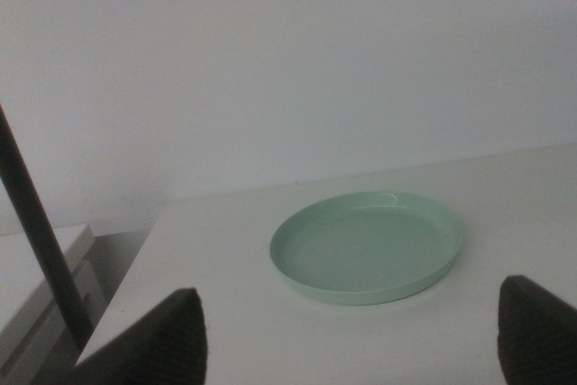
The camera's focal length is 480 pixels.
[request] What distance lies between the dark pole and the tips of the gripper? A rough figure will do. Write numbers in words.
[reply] Thirty-seven centimetres.
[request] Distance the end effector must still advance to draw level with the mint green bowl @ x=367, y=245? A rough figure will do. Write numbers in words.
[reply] Thirty-two centimetres.
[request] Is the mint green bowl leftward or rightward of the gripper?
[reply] Right.
